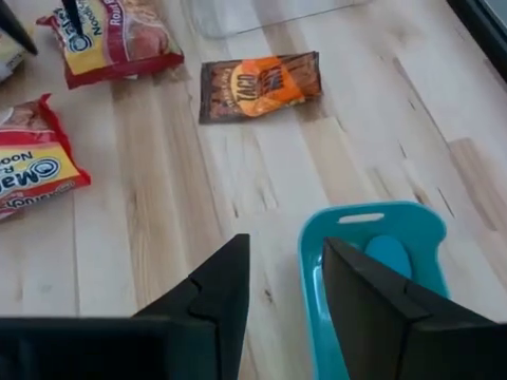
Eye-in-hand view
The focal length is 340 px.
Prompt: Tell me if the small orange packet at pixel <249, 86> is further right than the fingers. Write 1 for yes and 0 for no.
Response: 0

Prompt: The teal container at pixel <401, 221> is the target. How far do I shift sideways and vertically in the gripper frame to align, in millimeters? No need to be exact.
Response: right by 97, down by 55

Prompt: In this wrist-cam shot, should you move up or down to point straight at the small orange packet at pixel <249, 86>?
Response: up

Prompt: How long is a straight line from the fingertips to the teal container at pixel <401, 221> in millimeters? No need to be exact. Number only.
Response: 175

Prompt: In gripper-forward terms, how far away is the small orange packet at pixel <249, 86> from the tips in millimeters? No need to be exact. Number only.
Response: 271

